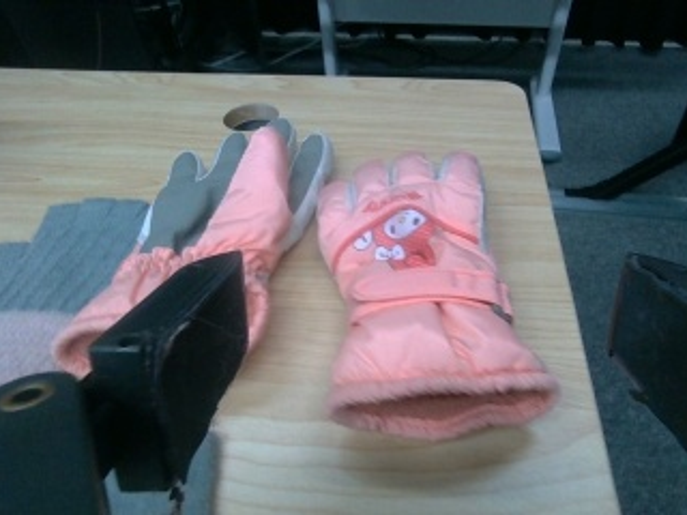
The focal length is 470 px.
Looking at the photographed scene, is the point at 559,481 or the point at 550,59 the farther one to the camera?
the point at 550,59

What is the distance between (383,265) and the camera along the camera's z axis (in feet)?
0.78

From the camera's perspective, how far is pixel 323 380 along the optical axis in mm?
238

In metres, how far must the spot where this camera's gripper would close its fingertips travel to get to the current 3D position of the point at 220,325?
0.05

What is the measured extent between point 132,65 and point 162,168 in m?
1.41

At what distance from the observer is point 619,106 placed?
150.1cm

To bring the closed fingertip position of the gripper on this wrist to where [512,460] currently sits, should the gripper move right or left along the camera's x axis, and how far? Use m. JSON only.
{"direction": "right", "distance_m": 0.057}

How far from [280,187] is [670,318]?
227 millimetres

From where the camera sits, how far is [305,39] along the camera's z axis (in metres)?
2.03

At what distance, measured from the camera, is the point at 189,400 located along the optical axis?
0.07m

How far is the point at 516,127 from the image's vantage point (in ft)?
1.28

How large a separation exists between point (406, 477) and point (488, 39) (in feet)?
6.85

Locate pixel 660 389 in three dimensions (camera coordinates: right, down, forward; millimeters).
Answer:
(54, 22, 75)

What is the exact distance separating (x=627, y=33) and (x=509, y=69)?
52.6 centimetres

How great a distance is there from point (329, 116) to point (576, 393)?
12.10 inches

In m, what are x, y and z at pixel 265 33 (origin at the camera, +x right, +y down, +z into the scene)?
(-0.333, -0.968, 2.037)

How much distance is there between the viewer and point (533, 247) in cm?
28.9

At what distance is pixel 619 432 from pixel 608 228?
53.8 centimetres

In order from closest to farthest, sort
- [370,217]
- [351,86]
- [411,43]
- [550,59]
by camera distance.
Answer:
[370,217] < [351,86] < [550,59] < [411,43]

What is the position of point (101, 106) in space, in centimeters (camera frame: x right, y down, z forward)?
(-23.1, -14.6, 46.7)

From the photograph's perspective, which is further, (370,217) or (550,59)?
(550,59)

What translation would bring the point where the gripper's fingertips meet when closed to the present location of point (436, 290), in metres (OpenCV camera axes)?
(0.024, 0.009, 0.096)

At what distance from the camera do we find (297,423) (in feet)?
0.73

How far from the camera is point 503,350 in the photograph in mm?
182

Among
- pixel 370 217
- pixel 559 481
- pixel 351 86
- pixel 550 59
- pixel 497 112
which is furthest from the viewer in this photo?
pixel 550 59

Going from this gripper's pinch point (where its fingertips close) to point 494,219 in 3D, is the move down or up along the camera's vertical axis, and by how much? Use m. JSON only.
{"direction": "up", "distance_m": 0.032}

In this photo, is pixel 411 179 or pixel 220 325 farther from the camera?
pixel 411 179
